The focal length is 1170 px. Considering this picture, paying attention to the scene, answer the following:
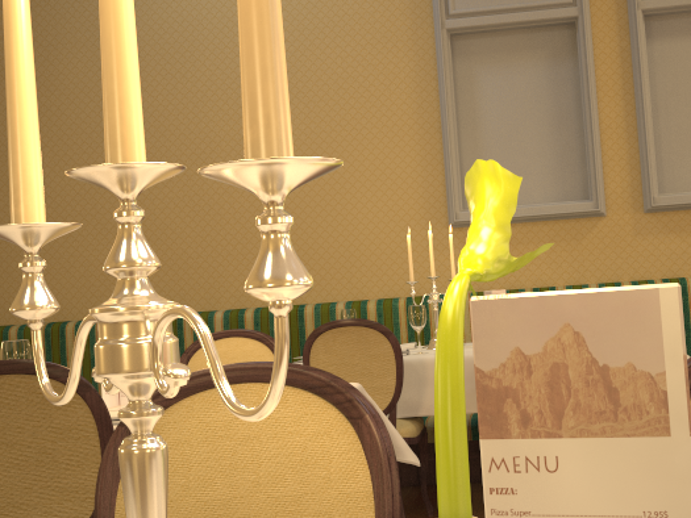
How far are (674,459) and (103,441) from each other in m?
2.25

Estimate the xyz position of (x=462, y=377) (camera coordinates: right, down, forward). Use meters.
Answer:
(0.08, 0.08, 0.76)

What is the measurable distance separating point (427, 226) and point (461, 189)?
310 mm

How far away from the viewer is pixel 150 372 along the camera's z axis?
0.68 metres

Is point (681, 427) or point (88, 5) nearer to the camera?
point (681, 427)

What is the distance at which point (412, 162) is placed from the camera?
720 cm

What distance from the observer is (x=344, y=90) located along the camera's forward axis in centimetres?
729

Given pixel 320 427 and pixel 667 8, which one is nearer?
pixel 320 427

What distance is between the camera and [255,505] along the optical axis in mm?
1634

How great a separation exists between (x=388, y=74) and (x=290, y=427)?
18.9 ft

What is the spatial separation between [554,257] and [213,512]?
5.60m

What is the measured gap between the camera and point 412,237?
23.6 ft

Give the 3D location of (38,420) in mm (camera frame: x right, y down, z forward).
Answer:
(-700, 368, 2715)

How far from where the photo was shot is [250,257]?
7367 millimetres

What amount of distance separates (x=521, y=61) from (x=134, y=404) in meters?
6.72

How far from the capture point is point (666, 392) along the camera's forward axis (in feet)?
1.94

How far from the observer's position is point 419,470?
633cm

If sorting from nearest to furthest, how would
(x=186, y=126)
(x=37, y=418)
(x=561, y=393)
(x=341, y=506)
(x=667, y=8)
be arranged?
(x=561, y=393) < (x=341, y=506) < (x=37, y=418) < (x=667, y=8) < (x=186, y=126)

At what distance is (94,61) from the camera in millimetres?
7581

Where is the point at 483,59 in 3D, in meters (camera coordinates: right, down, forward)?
(0.86, -1.24, 7.21)

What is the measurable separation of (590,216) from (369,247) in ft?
4.49

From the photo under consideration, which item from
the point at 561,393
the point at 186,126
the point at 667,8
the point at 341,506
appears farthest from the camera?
the point at 186,126

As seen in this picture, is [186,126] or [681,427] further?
[186,126]
